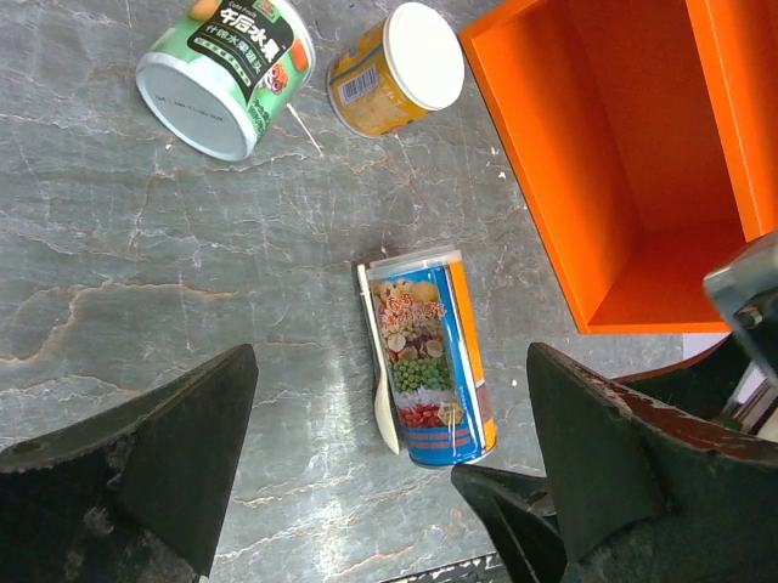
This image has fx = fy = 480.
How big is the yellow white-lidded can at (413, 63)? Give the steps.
Actual size ≈ 9.4 cm
Edges: (342, 119), (453, 33)
Size in the image = √((453 - 342)² + (119 - 33)²) = 140 px
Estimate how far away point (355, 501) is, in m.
0.323
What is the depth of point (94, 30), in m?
0.241
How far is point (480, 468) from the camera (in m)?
0.225
